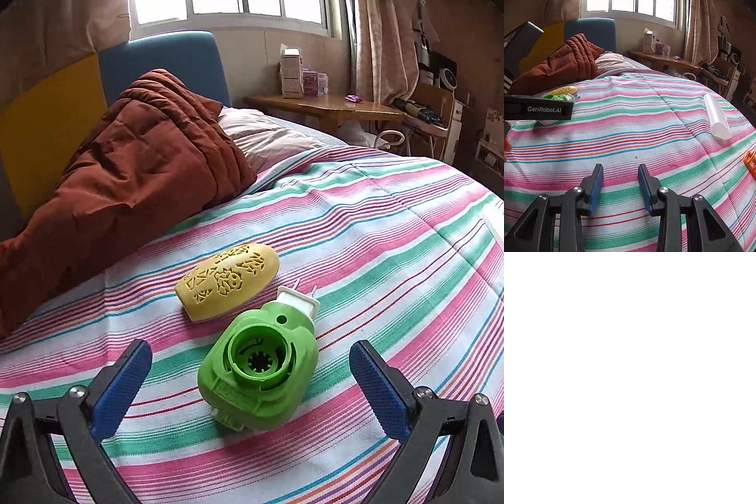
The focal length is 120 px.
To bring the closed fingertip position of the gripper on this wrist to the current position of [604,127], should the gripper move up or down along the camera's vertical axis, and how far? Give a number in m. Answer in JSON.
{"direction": "up", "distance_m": 0.045}

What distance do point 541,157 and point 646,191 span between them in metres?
0.14

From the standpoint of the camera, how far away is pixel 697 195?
2.66 inches

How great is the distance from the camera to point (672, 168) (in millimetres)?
130

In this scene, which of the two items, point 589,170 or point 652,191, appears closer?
point 652,191

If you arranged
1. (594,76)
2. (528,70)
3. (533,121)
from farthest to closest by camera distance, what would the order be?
(528,70) > (594,76) > (533,121)

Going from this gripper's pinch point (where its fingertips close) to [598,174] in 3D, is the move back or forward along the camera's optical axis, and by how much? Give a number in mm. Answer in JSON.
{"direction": "back", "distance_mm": 29}

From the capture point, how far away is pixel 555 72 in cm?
27.3

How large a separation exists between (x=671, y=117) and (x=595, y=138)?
0.446ft

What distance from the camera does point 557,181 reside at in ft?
0.34

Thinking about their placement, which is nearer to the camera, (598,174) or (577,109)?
(598,174)

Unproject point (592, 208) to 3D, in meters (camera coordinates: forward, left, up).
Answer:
(0.062, 0.024, -0.055)

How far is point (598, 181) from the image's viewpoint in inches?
3.64

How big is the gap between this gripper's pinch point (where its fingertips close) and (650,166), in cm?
3.4

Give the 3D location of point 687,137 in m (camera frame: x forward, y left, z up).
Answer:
(0.174, -0.092, -0.016)

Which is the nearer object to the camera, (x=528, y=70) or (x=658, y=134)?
(x=658, y=134)

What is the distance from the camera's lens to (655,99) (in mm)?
257

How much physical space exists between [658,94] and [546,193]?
28.8cm

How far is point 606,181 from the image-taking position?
0.11 metres

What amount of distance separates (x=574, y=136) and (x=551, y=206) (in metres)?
0.12

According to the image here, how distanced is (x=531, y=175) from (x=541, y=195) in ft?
0.25

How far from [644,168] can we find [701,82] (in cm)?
159.5

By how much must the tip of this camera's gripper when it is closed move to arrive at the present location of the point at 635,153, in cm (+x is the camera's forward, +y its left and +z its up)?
(1.9, -1.6, 1.3)

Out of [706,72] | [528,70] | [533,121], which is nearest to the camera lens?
[533,121]

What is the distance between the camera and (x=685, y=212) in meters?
0.06

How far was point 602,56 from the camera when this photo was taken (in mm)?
486

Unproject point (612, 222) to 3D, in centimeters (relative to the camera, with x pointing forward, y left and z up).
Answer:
(7.9, 1.3, -8.5)
